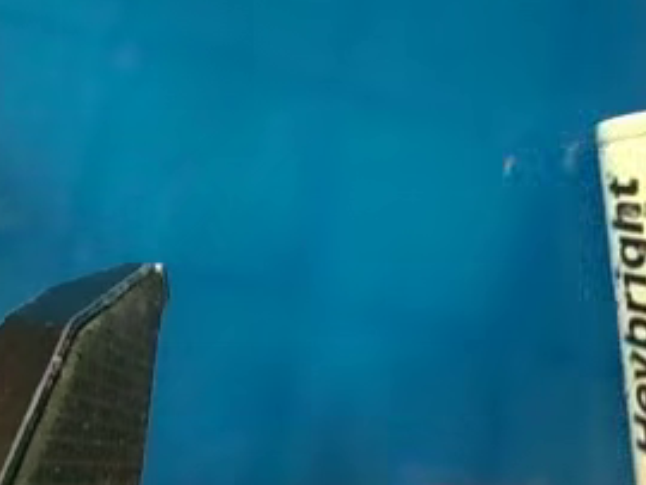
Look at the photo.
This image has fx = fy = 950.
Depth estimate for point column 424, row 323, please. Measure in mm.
128mm

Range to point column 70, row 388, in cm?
7.3cm

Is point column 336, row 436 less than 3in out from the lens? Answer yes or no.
no

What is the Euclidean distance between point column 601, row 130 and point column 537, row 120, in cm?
0.9cm

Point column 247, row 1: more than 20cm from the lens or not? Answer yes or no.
no

